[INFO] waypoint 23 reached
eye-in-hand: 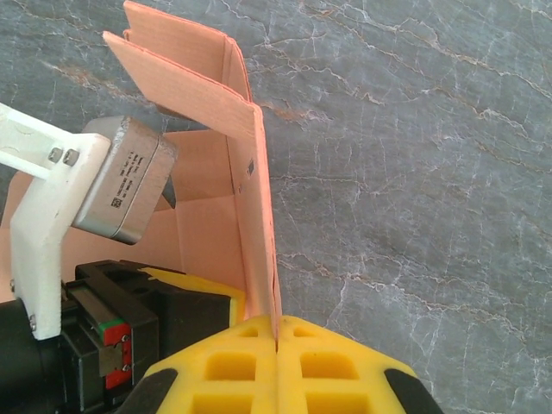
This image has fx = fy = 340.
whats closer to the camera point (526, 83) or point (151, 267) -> point (151, 267)
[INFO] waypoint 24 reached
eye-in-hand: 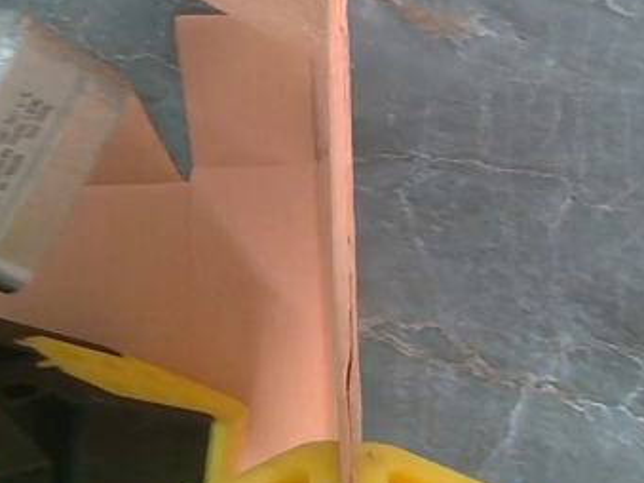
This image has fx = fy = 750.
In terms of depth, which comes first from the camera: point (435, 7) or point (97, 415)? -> point (97, 415)
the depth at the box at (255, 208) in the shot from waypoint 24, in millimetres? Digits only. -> 220
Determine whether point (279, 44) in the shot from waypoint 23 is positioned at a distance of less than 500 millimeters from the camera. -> yes
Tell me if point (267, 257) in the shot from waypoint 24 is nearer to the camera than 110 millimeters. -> no
